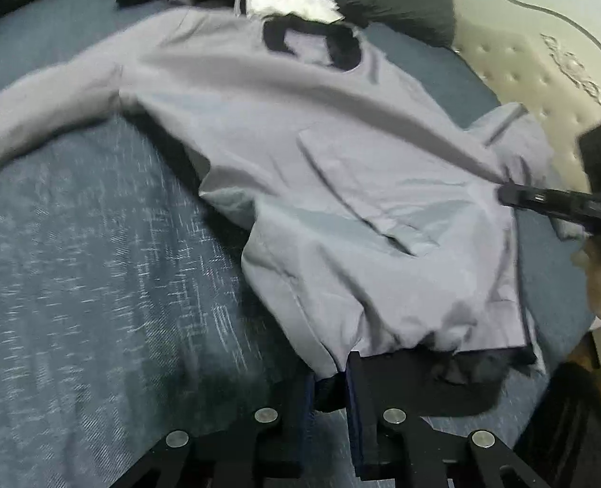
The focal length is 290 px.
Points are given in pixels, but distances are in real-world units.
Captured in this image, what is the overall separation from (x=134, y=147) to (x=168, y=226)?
10.3 cm

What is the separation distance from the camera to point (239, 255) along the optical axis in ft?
0.78

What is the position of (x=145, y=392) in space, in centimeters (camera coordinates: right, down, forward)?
(-10.7, 9.4, 15.7)

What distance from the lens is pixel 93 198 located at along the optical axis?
0.678 ft

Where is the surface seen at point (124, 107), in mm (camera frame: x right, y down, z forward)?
(-194, -155, 253)

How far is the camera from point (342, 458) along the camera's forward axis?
6.97 inches

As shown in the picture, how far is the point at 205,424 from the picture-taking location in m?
0.16

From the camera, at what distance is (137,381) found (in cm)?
15.8

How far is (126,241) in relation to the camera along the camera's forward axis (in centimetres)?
20.4

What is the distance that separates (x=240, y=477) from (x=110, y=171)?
26.9 centimetres

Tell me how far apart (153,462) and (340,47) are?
673 mm

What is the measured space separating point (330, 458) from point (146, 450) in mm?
134

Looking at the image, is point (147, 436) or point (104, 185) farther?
point (104, 185)

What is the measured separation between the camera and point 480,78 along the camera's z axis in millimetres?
968

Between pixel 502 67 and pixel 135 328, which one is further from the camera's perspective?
pixel 502 67

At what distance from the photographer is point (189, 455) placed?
5.6 cm

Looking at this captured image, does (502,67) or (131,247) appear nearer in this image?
(131,247)

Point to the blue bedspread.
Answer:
(67, 290)
